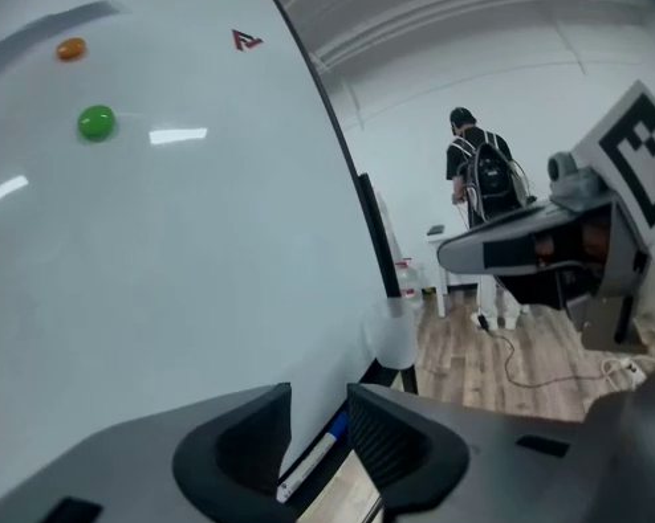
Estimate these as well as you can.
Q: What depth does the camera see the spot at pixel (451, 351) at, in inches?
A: Roughly 43.9 inches.
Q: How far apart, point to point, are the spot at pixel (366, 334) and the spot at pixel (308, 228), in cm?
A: Roughly 19.1 centimetres.
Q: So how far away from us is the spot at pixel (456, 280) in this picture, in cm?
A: About 202.4 centimetres.
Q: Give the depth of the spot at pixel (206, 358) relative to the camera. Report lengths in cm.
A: About 13.6 centimetres.
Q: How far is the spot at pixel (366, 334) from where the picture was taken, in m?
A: The depth is 0.307 metres.
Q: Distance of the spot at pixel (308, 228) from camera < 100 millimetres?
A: nope
